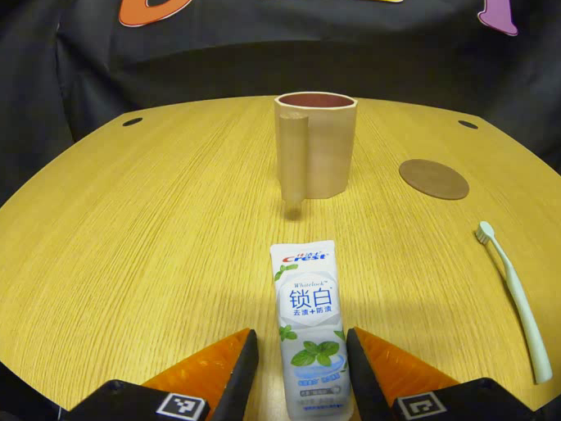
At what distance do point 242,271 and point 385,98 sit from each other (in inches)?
24.07

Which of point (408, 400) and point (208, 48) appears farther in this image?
point (208, 48)

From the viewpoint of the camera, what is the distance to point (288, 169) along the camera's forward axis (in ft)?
0.599

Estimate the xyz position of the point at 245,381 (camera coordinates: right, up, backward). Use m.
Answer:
(-0.018, -0.084, -0.091)

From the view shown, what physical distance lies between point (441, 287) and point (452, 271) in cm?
2.0

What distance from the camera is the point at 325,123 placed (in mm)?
177

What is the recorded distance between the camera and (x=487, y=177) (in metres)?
0.253

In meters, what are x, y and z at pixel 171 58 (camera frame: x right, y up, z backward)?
(-0.282, 0.436, -0.512)

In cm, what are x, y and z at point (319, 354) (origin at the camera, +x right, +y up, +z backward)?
(1.8, -7.9, -10.8)

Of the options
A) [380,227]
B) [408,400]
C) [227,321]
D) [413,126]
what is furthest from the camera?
[413,126]

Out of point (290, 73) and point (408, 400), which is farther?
point (290, 73)

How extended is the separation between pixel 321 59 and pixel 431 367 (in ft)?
2.102

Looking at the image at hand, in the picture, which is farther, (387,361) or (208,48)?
(208,48)

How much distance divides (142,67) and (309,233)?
68.2cm

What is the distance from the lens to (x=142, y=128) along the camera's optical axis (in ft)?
1.479

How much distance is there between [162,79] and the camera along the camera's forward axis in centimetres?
55.4

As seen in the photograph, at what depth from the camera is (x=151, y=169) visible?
29.4 cm

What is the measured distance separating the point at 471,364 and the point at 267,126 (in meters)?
0.406

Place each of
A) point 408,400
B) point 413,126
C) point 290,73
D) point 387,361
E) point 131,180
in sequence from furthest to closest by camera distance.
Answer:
1. point 290,73
2. point 413,126
3. point 131,180
4. point 387,361
5. point 408,400

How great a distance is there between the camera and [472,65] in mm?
433

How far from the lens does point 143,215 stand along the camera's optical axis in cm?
22.1

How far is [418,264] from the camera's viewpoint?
6.30 inches

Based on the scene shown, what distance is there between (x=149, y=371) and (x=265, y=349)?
7.2 centimetres
